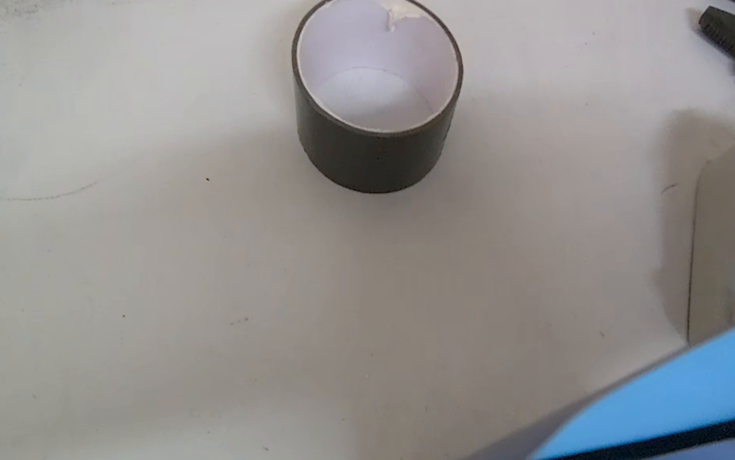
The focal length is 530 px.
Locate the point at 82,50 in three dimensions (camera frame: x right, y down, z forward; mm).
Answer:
(-166, -95, 327)

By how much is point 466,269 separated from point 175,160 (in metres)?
0.17

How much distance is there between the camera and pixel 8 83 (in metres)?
0.32

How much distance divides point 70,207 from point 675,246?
1.078 ft

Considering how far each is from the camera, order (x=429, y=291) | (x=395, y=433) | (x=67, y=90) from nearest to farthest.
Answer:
(x=395, y=433) → (x=429, y=291) → (x=67, y=90)

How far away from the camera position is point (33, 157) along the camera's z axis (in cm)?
29.6

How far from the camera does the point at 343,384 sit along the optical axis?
0.25 m

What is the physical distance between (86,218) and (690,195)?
33.6cm

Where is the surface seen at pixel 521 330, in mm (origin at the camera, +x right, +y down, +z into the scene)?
(80, 49, 268)

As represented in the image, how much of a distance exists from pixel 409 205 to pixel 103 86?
186 millimetres

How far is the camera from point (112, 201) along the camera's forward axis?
0.29 m

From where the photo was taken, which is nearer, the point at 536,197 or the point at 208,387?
the point at 208,387

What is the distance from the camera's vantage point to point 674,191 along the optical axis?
308mm

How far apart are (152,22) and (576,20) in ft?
0.88

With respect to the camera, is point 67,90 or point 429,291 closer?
point 429,291

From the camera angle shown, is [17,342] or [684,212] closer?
[17,342]

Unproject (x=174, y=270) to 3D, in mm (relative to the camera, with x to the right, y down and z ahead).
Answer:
(-98, 21, 273)

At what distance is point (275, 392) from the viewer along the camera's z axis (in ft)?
0.82

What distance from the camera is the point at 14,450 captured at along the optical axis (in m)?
0.23

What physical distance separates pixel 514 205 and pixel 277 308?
14.1 cm

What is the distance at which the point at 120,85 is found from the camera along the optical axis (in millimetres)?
319

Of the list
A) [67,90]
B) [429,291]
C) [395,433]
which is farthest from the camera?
[67,90]

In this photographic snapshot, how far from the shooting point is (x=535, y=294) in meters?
0.28
